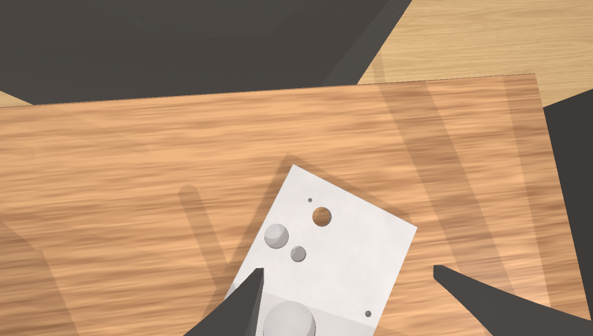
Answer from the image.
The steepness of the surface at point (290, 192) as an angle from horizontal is 0°.
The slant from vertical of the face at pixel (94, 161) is 90°.
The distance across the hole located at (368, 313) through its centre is 0.006m.
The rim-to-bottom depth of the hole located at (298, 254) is 0.008m.
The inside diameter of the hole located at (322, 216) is 0.020m.
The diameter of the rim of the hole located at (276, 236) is 0.025m.
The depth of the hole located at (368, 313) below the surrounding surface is 0.007m.
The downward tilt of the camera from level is 81°.
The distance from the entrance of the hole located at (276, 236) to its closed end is 0.006m.
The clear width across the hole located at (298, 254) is 0.016m.
